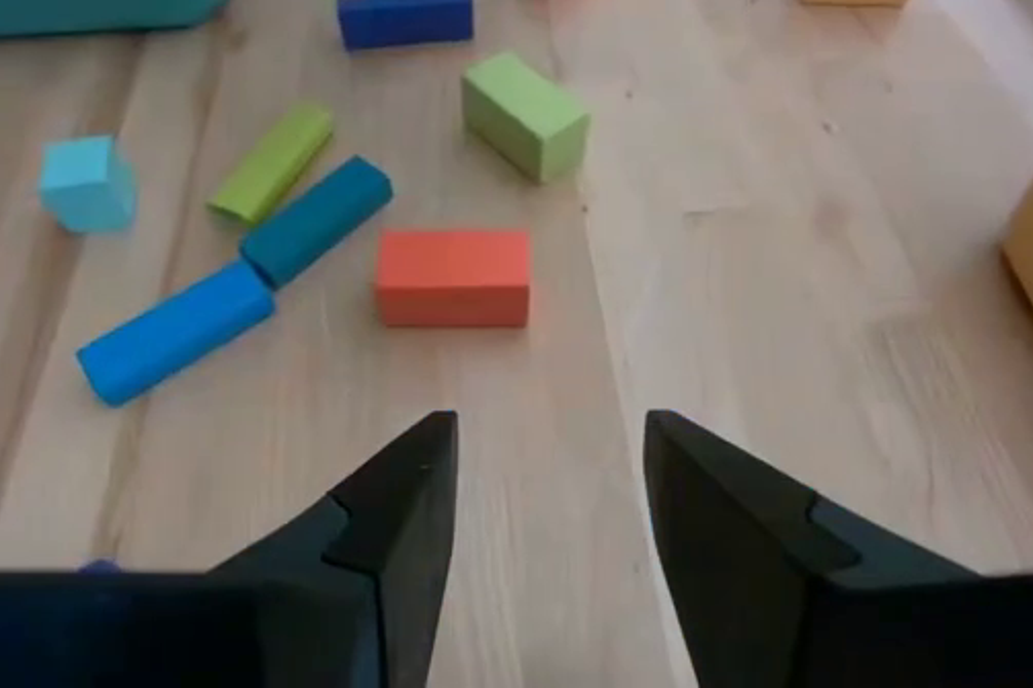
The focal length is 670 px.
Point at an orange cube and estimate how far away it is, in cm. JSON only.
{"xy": [450, 274], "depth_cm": 26.0}
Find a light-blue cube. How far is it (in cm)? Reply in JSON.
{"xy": [85, 183], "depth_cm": 29.1}
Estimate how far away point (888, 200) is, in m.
0.314
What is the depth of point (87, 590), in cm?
3.6
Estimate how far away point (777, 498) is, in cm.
7.3
